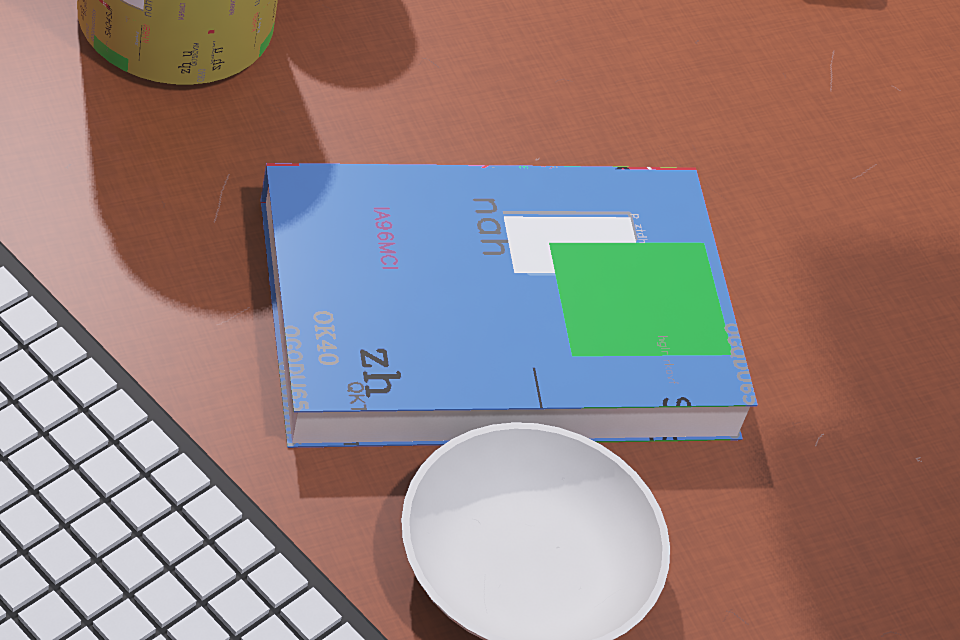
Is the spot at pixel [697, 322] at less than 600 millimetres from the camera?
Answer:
No
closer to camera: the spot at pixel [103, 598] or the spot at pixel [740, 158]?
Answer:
spot at pixel [103, 598]
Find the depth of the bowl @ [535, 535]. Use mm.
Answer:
904
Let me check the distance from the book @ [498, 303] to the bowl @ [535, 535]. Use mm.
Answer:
102
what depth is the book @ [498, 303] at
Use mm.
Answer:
947
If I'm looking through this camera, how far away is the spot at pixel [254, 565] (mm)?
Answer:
862
